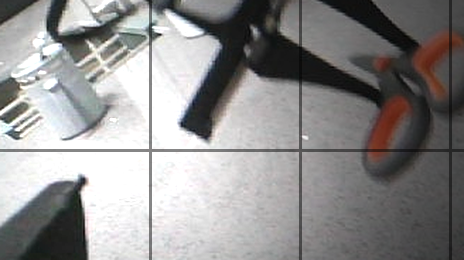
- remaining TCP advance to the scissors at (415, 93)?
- ~206 mm
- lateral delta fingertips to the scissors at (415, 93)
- right by 67 mm
